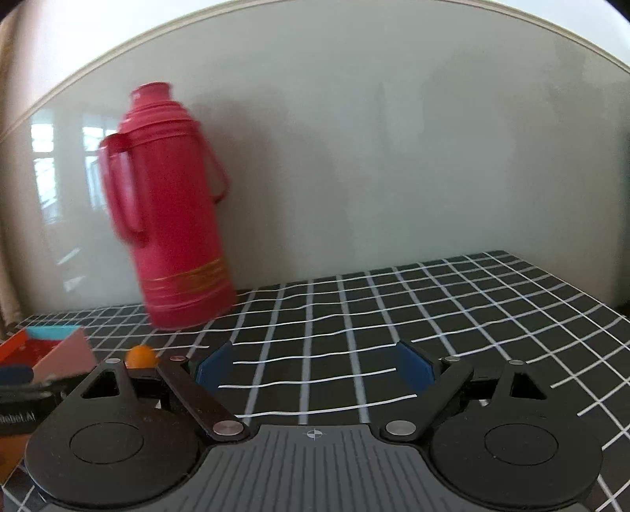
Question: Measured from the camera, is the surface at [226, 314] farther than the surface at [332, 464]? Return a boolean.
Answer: True

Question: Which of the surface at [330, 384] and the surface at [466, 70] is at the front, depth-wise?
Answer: The surface at [330, 384].

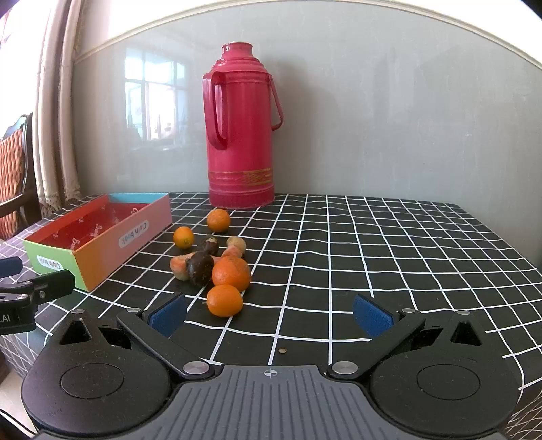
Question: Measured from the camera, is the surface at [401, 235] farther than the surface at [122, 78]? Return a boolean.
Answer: False

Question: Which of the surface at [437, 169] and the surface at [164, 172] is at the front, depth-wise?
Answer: The surface at [437, 169].

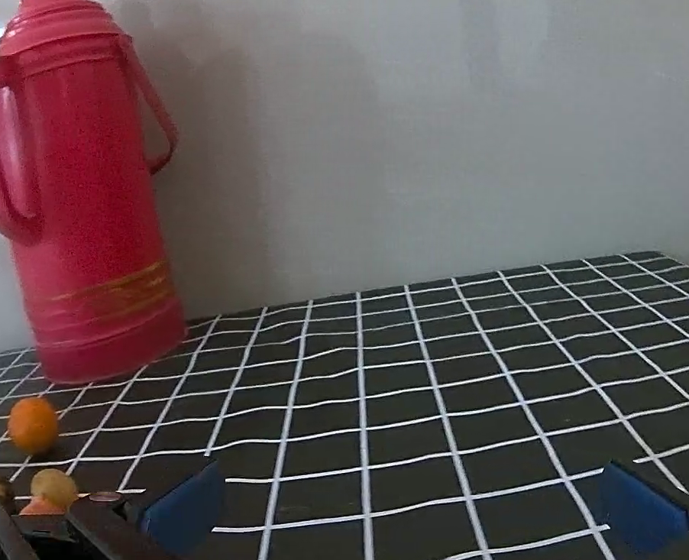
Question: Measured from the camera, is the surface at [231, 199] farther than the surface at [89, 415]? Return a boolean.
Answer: True

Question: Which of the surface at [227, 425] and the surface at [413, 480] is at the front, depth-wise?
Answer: The surface at [413, 480].

